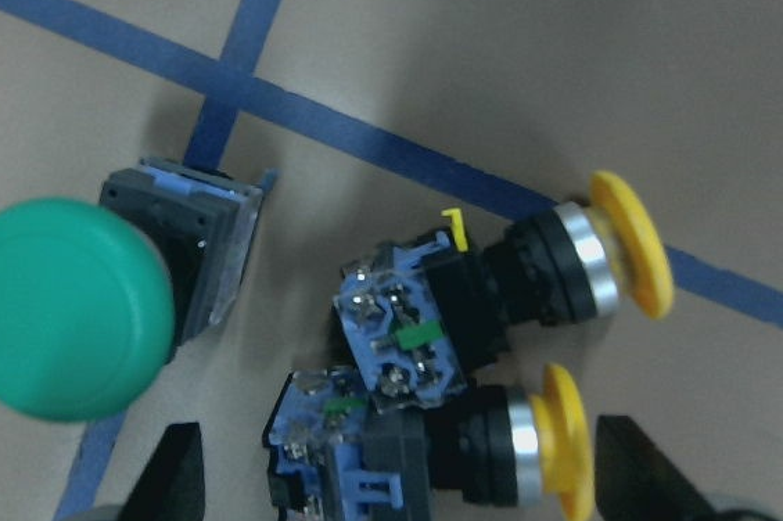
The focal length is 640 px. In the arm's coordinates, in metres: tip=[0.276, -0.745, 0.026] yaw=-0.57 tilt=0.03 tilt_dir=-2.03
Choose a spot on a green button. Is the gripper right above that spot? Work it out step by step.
Green button: pixel (60, 297)
Going straight down, the gripper lands at: (393, 433)
Gap right in the picture ≈ -0.057 m
Gap up in the picture ≈ 0.052 m
Picture right, in the arm's axes = (cos(yaw), sin(yaw)) = (cos(-0.57), sin(-0.57)) = (0.842, -0.540)
Picture up, in the arm's axes = (-sin(yaw), cos(yaw)) = (0.540, 0.842)
Move = gap right × picture right + gap up × picture up = -0.057 × (0.842, -0.540) + 0.052 × (0.540, 0.842) = (-0.020, 0.075) m
New position = tip + move = (0.276, -0.745) + (-0.020, 0.075) = (0.256, -0.670) m
Distance to move = √((-0.020)² + 0.075²) = 0.078 m
Lined up (within 0.02 m)? 0.078 ≥ 0.02, so no
